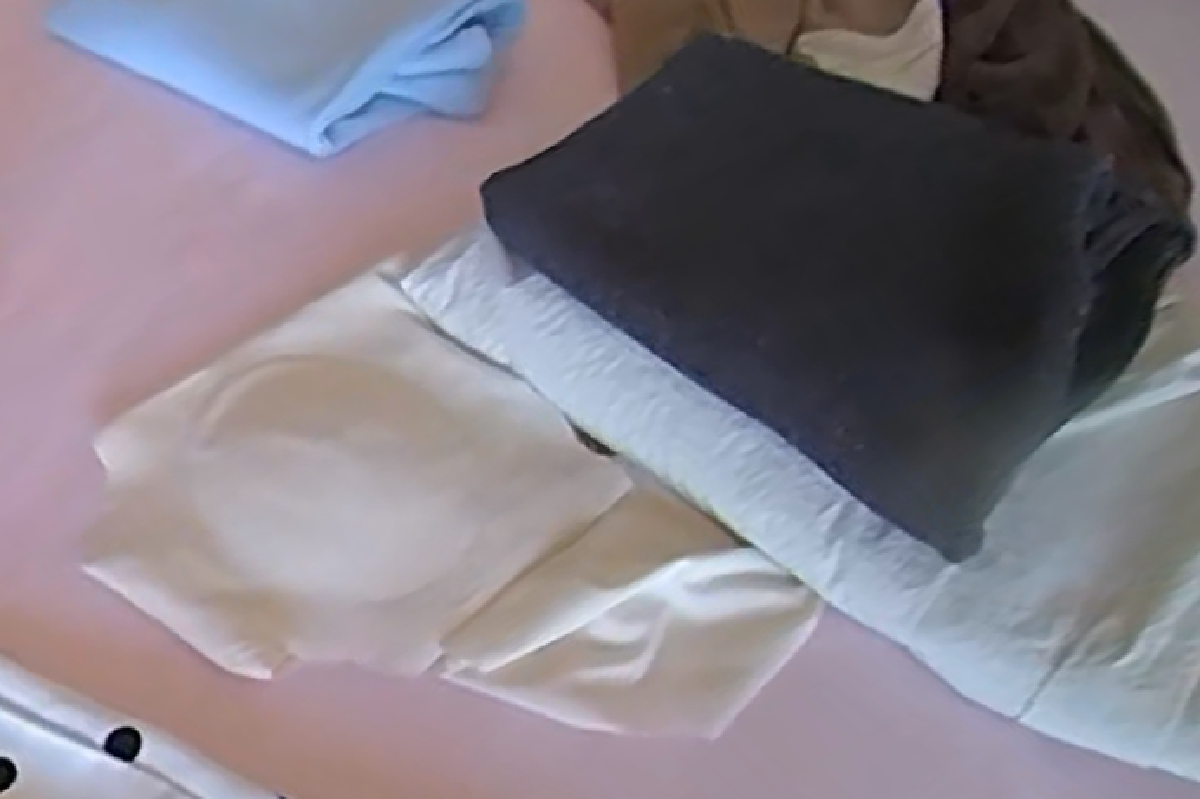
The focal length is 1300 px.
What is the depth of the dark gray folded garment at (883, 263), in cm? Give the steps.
Edges: (635, 88), (1086, 408)
True span ~ 21.6 cm
Span in pixels = sqrt((1086 - 635)**2 + (408 - 88)**2) = 553 px
Depth = focal length * true span / span in pixels = 1300 * 21.6 / 553 = 50.8 cm
